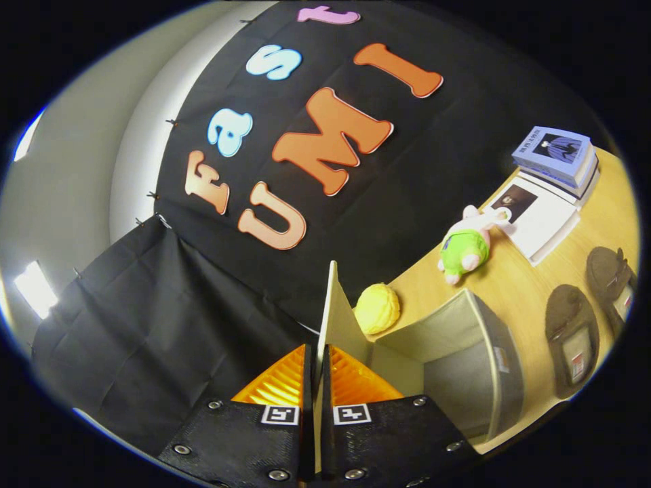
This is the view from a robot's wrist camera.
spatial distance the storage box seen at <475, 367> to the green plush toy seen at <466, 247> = 278 mm
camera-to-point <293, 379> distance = 93 mm
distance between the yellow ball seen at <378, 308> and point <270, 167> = 693 mm
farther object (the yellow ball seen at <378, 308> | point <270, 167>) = point <270, 167>
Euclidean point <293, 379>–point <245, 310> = 1115 mm
